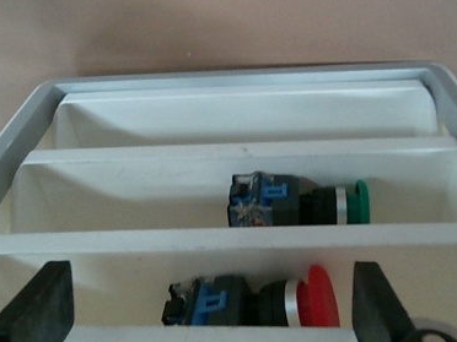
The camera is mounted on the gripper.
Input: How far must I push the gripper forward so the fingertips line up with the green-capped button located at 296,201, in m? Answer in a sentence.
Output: The fingertips would draw level with the green-capped button located at 296,201 after a forward move of 0.098 m.
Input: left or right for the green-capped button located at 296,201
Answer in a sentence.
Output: Relative to the end effector, the green-capped button located at 296,201 falls on the right.
